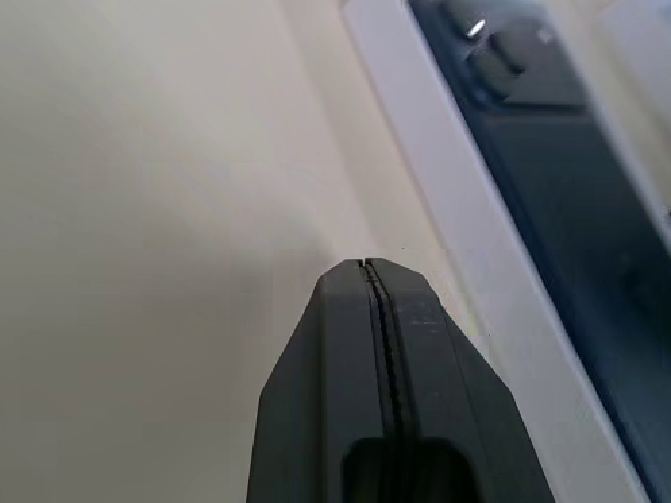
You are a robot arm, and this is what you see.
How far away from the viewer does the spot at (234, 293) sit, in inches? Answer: 3.5
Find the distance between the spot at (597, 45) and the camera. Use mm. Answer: 255
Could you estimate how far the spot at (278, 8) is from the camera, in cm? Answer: 13.7
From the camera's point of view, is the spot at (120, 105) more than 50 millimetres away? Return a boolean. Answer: true
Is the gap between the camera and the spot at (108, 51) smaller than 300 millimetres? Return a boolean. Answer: true
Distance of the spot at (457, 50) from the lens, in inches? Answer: 5.7
